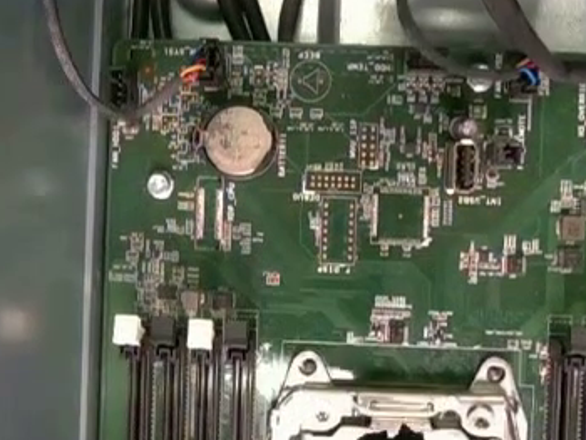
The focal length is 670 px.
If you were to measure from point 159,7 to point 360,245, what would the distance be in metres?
0.10

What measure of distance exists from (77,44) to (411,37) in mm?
98

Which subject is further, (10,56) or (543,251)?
(543,251)

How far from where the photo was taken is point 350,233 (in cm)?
19.8

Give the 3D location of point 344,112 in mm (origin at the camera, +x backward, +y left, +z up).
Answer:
(-196, -15, 32)

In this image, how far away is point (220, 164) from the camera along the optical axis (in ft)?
0.64

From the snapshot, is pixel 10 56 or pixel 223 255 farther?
pixel 223 255

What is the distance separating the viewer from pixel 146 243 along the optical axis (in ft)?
0.67

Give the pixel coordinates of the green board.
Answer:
[508,285]

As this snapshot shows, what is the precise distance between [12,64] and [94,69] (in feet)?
0.14

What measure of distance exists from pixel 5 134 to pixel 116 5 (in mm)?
71

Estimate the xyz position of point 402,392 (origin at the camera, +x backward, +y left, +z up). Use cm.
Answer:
(-19.5, -3.2, -5.0)

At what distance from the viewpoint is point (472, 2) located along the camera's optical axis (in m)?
0.20

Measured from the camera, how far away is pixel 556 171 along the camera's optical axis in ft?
0.63

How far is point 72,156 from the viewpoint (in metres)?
0.19

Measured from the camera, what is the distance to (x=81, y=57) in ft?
0.60

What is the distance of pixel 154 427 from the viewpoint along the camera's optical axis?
8.08 inches
